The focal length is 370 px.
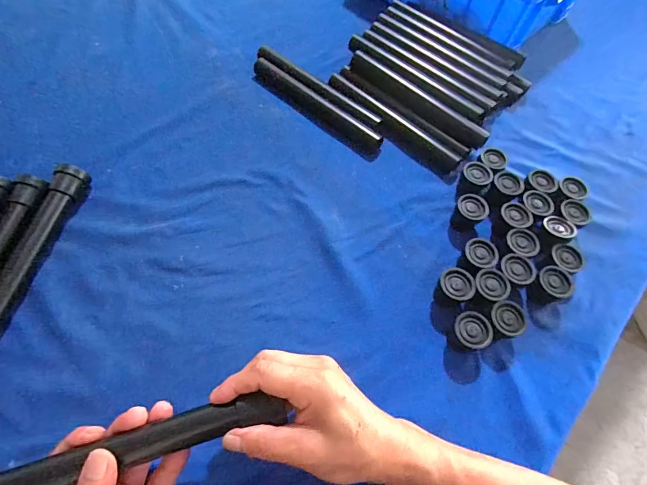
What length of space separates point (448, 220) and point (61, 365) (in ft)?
1.41

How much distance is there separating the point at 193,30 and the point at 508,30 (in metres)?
0.48

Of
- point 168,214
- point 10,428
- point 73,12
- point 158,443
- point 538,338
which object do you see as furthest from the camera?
point 73,12

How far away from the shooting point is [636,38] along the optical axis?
0.63 m

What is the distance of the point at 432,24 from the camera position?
571mm

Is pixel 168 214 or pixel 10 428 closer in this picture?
pixel 10 428

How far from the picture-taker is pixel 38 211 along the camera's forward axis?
397 millimetres

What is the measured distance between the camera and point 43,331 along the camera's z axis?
35.6 centimetres

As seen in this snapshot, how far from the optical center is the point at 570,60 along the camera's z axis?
0.62 metres

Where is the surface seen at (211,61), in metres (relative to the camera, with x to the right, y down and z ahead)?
(-0.166, -0.268, 0.550)

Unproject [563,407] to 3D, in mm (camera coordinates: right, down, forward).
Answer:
(227, 156, 351)

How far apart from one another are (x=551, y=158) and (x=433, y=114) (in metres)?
0.17

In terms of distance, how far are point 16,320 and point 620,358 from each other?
1375 mm

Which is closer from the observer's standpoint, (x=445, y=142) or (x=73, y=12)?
(x=445, y=142)

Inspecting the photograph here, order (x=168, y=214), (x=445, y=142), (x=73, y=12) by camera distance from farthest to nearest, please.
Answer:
(x=73, y=12) → (x=445, y=142) → (x=168, y=214)

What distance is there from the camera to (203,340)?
1.198 ft

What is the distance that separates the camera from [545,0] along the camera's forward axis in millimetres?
522

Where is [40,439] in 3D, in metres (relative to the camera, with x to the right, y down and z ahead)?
(-0.242, 0.170, 0.318)

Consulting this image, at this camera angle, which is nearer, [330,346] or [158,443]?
[158,443]

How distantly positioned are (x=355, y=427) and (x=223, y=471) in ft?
0.46

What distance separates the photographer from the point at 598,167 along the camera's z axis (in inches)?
19.70

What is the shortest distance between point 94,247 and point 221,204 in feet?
0.46

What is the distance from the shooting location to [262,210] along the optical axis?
438 millimetres
